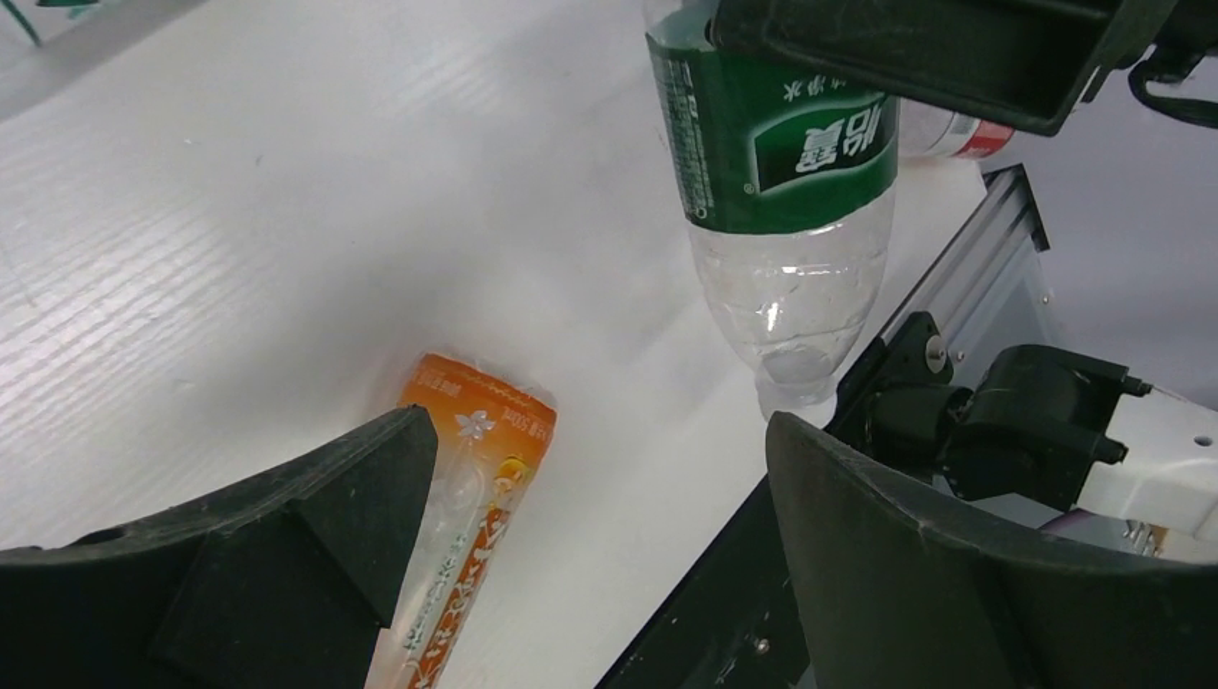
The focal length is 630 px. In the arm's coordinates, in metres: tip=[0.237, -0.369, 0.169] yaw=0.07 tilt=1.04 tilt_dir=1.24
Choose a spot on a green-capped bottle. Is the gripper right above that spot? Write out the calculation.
Green-capped bottle: at (780, 132)
Spot straight below the gripper: (459, 400)
Gap right in the picture: about 0.046 m
Gap up in the picture: about 0.074 m
Picture right, in the arm's axes = (cos(yaw), sin(yaw)) = (cos(0.07), sin(0.07)) = (0.998, 0.070)
Picture up, in the arm's axes = (-sin(yaw), cos(yaw)) = (-0.070, 0.998)
Move = gap right * picture right + gap up * picture up = 0.046 * (0.998, 0.070) + 0.074 * (-0.070, 0.998) = (0.041, 0.077) m
New position = tip + move = (0.237, -0.369) + (0.041, 0.077) = (0.278, -0.292) m
Distance to move = sqrt(0.041^2 + 0.077^2) = 0.087 m
Lined up (within 0.02 m)? 0.087 >= 0.02, so no
